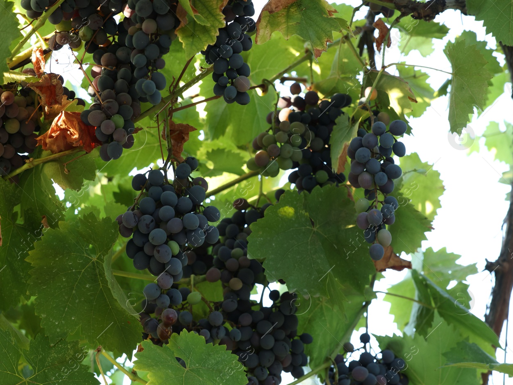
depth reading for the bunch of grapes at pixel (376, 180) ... 744 mm
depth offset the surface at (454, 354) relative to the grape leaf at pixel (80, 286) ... 158 mm
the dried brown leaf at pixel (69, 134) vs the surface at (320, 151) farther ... the surface at (320, 151)
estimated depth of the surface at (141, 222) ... 700 mm
